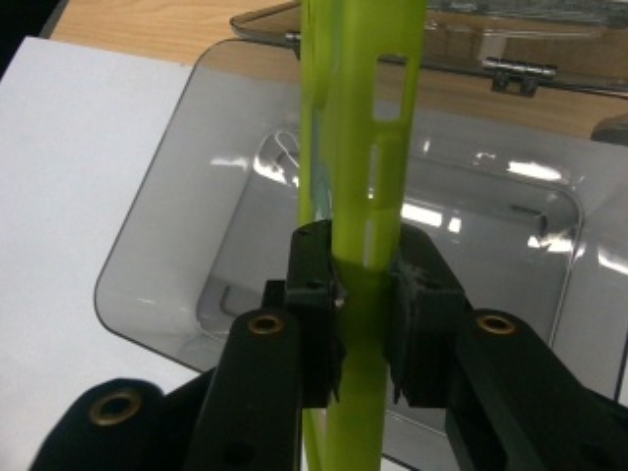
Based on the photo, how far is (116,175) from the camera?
0.359 m

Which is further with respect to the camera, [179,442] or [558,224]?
[558,224]

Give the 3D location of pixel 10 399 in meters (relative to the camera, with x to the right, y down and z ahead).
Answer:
(-0.235, 0.127, 0.328)

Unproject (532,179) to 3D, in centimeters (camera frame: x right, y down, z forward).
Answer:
(14.1, -3.6, 27.3)

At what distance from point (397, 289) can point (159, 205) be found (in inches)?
7.55

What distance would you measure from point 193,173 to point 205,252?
64 millimetres

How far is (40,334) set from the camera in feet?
1.104

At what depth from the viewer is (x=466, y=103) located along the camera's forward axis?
11.81 inches

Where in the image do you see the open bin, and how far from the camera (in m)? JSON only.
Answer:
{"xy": [195, 244], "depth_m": 0.286}

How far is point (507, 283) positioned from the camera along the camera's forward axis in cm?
26.0

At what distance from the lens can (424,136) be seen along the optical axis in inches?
11.77

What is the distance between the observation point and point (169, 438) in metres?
0.061

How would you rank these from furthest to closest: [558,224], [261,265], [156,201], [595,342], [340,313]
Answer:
[261,265], [558,224], [156,201], [595,342], [340,313]

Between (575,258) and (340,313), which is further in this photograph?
(575,258)

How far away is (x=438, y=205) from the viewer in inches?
11.17

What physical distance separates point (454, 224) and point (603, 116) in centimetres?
10.5

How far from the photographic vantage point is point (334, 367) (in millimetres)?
80

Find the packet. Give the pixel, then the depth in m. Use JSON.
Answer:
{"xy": [360, 148], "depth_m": 0.077}

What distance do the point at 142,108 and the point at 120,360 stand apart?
0.692 ft
